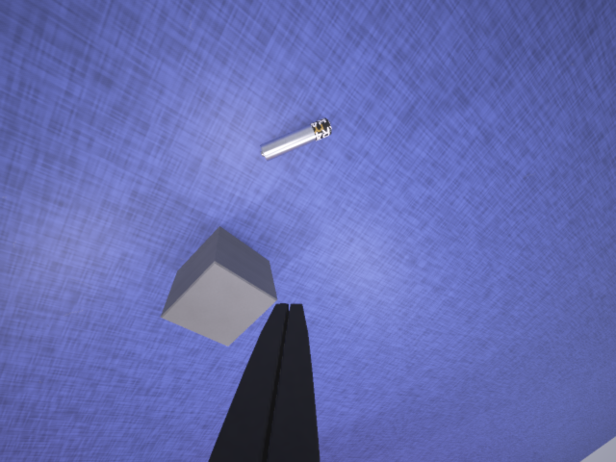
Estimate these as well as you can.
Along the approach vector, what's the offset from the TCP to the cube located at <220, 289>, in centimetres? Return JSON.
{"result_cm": 3.9}

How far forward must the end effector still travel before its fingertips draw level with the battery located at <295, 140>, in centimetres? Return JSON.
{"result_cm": 8.6}

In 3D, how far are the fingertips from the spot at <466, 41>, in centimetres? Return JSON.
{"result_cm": 19.7}

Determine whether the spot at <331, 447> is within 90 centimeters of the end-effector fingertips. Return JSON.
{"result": true}

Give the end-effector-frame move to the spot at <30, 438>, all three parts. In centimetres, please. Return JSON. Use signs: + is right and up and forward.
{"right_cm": -22.8, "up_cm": -18.1, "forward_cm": 3.6}

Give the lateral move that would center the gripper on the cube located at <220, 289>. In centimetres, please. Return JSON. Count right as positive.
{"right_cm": -4.3}

